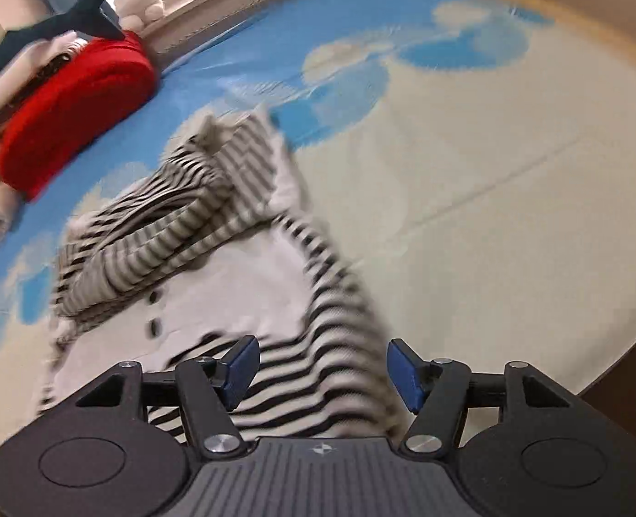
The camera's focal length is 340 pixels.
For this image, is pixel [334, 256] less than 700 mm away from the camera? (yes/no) yes
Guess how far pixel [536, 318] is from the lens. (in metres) approximately 0.22 m
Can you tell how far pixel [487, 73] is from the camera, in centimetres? approximately 39 cm
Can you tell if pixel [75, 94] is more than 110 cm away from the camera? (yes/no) no
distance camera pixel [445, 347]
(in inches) approximately 10 in
